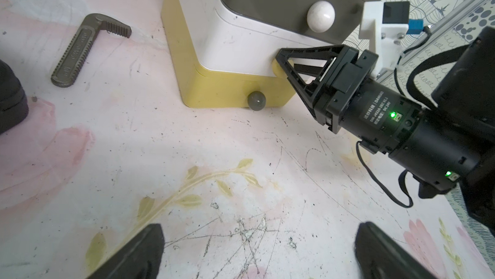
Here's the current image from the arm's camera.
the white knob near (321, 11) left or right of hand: Right.
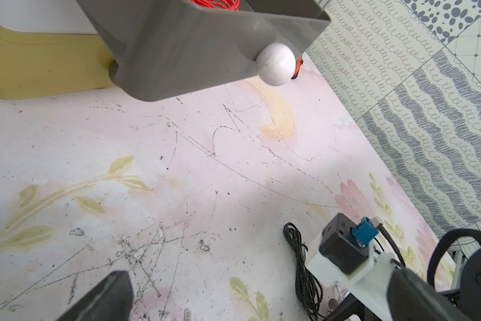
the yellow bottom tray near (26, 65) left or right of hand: Left.
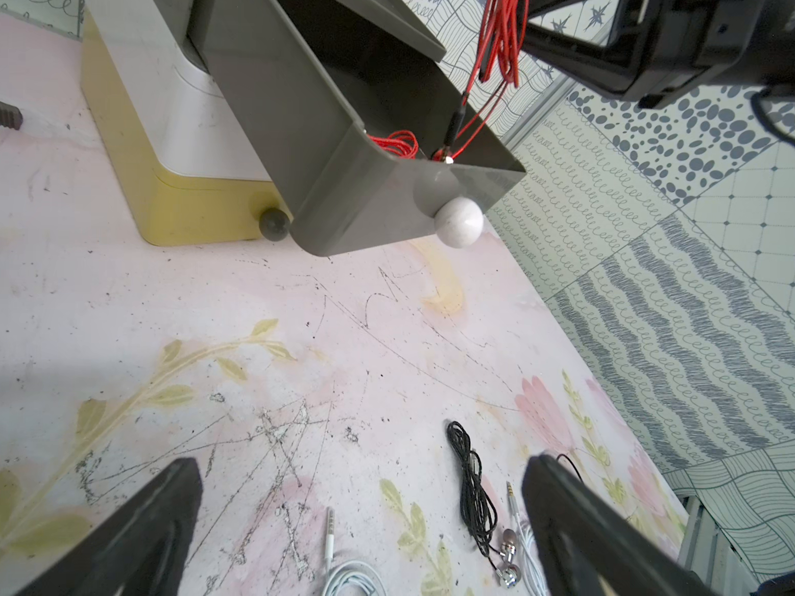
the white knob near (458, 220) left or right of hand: Right.
